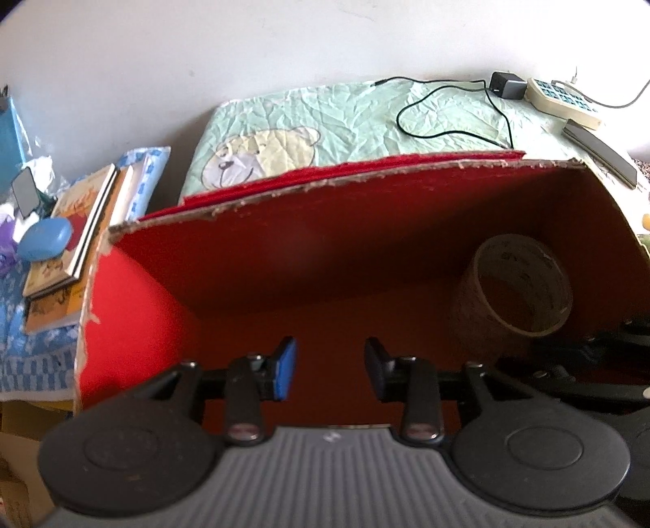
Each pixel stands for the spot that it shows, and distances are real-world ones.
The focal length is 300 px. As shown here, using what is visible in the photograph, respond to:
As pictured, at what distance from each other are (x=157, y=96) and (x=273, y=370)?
0.545 metres

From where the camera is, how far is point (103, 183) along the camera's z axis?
13.19 inches

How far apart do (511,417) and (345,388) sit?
0.158 m

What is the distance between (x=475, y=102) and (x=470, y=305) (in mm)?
396

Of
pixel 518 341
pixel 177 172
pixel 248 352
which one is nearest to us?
pixel 518 341

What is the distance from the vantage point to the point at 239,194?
13.2 cm

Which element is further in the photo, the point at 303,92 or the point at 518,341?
the point at 303,92

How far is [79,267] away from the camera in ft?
0.891

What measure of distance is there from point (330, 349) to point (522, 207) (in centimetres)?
17.1

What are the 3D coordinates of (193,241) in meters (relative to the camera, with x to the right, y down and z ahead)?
(-0.075, -0.015, 0.148)

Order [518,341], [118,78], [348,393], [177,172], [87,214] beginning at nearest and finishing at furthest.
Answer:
[518,341] → [348,393] → [87,214] → [118,78] → [177,172]

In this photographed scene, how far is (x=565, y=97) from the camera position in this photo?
1.223 ft

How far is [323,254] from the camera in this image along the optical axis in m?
0.181

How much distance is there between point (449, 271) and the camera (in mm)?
230

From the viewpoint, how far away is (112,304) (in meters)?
0.124

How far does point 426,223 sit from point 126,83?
55.1cm

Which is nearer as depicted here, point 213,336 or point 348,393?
point 348,393

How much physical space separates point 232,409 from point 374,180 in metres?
0.112

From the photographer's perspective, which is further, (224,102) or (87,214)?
(224,102)

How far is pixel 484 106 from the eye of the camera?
398 mm

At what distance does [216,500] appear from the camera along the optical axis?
0.128 ft

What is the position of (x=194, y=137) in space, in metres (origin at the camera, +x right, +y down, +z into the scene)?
(-0.268, -0.251, 0.494)

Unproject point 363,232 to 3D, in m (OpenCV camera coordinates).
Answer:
(0.016, -0.021, 0.169)
